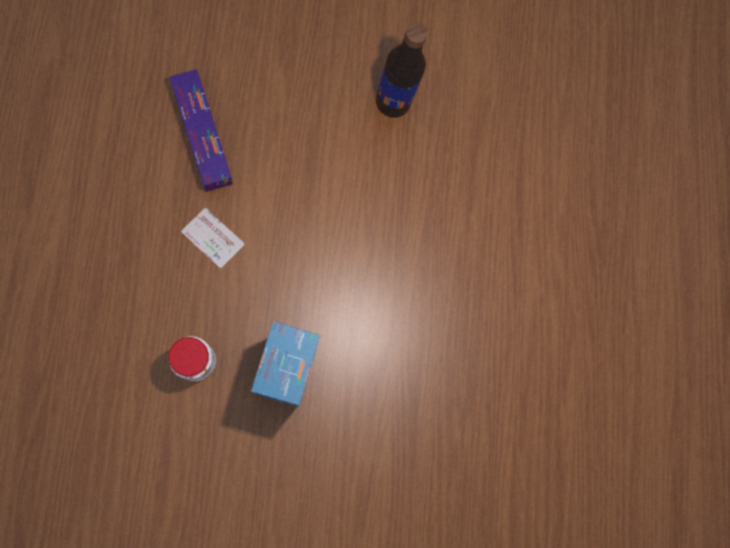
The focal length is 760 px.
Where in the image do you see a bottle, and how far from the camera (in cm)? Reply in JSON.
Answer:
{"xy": [402, 73], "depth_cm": 110.9}

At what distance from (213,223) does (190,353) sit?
23.6 cm

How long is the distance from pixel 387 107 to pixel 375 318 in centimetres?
34.2

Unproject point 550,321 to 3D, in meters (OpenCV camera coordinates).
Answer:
(0.300, 0.077, 1.221)

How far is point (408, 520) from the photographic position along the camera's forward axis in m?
1.141

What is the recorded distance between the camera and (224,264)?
1.182 metres

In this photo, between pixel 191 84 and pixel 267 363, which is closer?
pixel 267 363

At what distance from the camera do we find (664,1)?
1.351 metres

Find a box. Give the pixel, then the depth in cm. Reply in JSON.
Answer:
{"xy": [201, 131], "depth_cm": 118.2}

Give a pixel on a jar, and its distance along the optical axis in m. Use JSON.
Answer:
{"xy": [192, 359], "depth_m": 1.053}

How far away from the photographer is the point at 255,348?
116.4cm

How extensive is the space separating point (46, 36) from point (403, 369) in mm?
787

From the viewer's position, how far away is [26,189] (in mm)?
1173

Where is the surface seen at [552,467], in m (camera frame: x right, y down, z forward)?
(0.292, 0.301, 1.178)

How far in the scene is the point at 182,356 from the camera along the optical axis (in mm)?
1053

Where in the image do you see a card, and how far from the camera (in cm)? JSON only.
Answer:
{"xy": [213, 237], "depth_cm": 118.8}

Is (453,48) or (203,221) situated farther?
(453,48)

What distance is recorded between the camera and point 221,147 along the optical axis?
1.180 metres

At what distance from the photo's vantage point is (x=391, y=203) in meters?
1.230

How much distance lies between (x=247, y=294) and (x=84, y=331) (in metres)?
0.250

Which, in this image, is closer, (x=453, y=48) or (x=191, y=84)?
(x=191, y=84)
